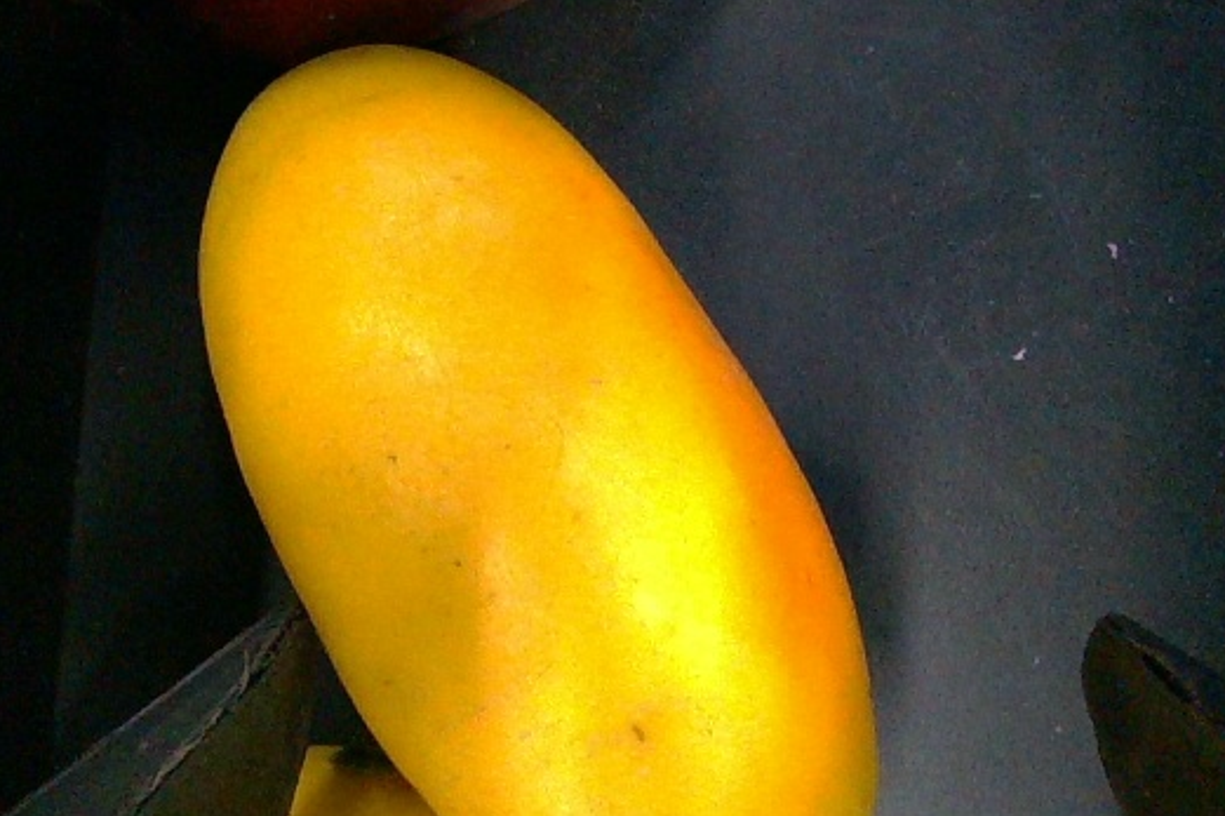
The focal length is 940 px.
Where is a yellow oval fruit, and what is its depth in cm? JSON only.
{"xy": [537, 504], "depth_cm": 9.1}
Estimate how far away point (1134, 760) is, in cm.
9.1
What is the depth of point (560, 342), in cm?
9.4
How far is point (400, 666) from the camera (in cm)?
9.5
